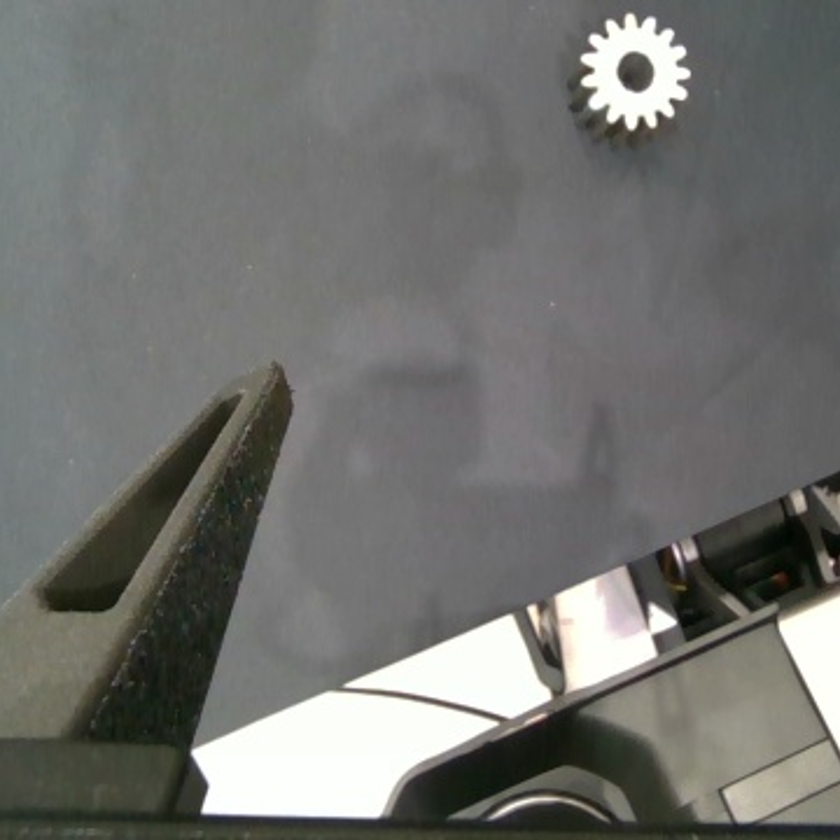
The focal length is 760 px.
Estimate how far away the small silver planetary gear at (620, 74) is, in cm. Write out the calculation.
True size ~ 3.9 cm
Endpoints: (585, 68), (683, 87)
Size in pixels = sqrt((683 - 585)**2 + (87 - 68)**2) = 100 px
Distance from the camera = focal length * true size / size in pixels = 760 * 3.9 / 100 = 29.6 cm
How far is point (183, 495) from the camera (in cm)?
9.4
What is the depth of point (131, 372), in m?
0.291
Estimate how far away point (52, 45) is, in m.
0.275
